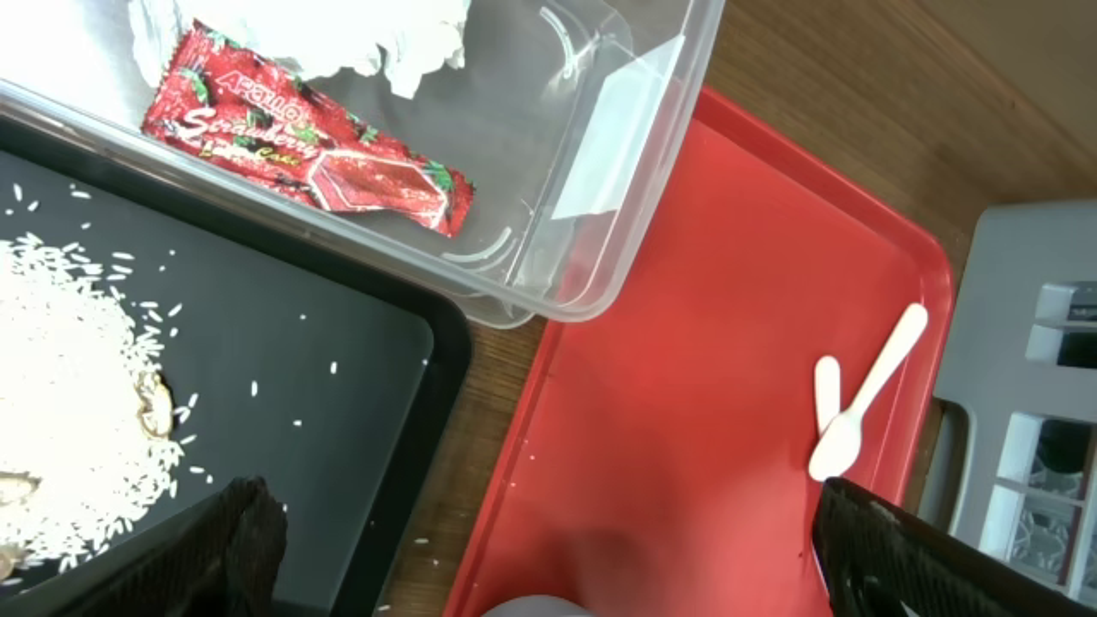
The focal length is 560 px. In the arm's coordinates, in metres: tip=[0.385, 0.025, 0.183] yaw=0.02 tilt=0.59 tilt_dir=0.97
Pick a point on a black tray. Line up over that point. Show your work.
Black tray: at (345, 463)
Spot straight below the gripper: (405, 382)
Offset right in the image ≈ -0.027 m
Offset up in the image ≈ -0.037 m
Image right, in the arm's axes = (cos(yaw), sin(yaw)) = (cos(0.02), sin(0.02)) = (1.000, 0.020)
Image up, in the arm's axes = (-sin(yaw), cos(yaw)) = (-0.020, 1.000)
Move = offset right × image right + offset up × image up = -0.027 × (1.000, 0.020) + (-0.037) × (-0.020, 1.000) = (-0.026, -0.038) m
New position = tip + move = (0.385, 0.025) + (-0.026, -0.038) = (0.359, -0.013) m
Distance to move = √((-0.026)² + (-0.038)²) = 0.046 m
Lined up to begin with (within 0.02 m)? 0.046 ≥ 0.02, so no
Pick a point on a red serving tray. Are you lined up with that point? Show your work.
Red serving tray: at (648, 511)
Spot straight below the gripper: (405, 382)
Offset right in the image ≈ 0.141 m
Offset up in the image ≈ -0.081 m
Image right, in the arm's axes = (cos(yaw), sin(yaw)) = (cos(0.02), sin(0.02)) = (1.000, 0.020)
Image up, in the arm's axes = (-sin(yaw), cos(yaw)) = (-0.020, 1.000)
Move = offset right × image right + offset up × image up = 0.141 × (1.000, 0.020) + (-0.081) × (-0.020, 1.000) = (0.143, -0.078) m
New position = tip + move = (0.385, 0.025) + (0.143, -0.078) = (0.528, -0.053) m
Distance to move = √(0.143² + (-0.078)²) = 0.163 m
Lined up (within 0.02 m)? 0.163 ≥ 0.02, so no
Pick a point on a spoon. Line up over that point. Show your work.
Spoon: at (835, 453)
Spot straight below the gripper: (405, 382)
Offset right in the image ≈ 0.276 m
Offset up in the image ≈ -0.055 m
Image right, in the arm's axes = (cos(yaw), sin(yaw)) = (cos(0.02), sin(0.02)) = (1.000, 0.020)
Image up, in the arm's axes = (-sin(yaw), cos(yaw)) = (-0.020, 1.000)
Move = offset right × image right + offset up × image up = 0.276 × (1.000, 0.020) + (-0.055) × (-0.020, 1.000) = (0.277, -0.049) m
New position = tip + move = (0.385, 0.025) + (0.277, -0.049) = (0.662, -0.024) m
Distance to move = √(0.277² + (-0.049)²) = 0.281 m
Lined up to begin with (within 0.02 m)? 0.281 ≥ 0.02, so no
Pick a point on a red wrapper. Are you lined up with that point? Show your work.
Red wrapper: at (233, 112)
Spot straight below the gripper: (405, 382)
Offset right in the image ≈ -0.075 m
Offset up in the image ≈ 0.119 m
Image right, in the arm's axes = (cos(yaw), sin(yaw)) = (cos(0.02), sin(0.02)) = (1.000, 0.020)
Image up, in the arm's axes = (-sin(yaw), cos(yaw)) = (-0.020, 1.000)
Move = offset right × image right + offset up × image up = -0.075 × (1.000, 0.020) + 0.119 × (-0.020, 1.000) = (-0.077, 0.117) m
New position = tip + move = (0.385, 0.025) + (-0.077, 0.117) = (0.308, 0.142) m
Distance to move = √((-0.077)² + 0.117²) = 0.140 m
Lined up (within 0.02 m)? 0.140 ≥ 0.02, so no
